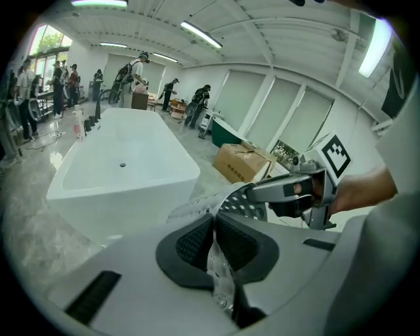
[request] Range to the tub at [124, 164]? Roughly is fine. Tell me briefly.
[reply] The depth of the tub at [124, 164] is 3 ft.
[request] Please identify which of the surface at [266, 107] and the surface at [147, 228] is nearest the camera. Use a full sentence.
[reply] Looking at the surface at [266, 107] and the surface at [147, 228], what sits nearer the lens is the surface at [147, 228].
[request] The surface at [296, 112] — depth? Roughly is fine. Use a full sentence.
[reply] Measured from the camera, the surface at [296, 112] is 6 ft away.
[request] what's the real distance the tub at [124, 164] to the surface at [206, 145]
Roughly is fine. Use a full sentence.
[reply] distance from the tub at [124, 164] to the surface at [206, 145] is roughly 6 ft
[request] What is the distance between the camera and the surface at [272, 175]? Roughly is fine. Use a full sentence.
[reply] Along the camera's viewing axis, the surface at [272, 175] is 8 ft out.
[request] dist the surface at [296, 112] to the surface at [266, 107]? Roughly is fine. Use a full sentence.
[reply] Taking depth into account, the surface at [296, 112] and the surface at [266, 107] are 3 ft apart.
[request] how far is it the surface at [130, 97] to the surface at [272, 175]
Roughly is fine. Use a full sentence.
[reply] Taking depth into account, the surface at [130, 97] and the surface at [272, 175] are 12 ft apart.
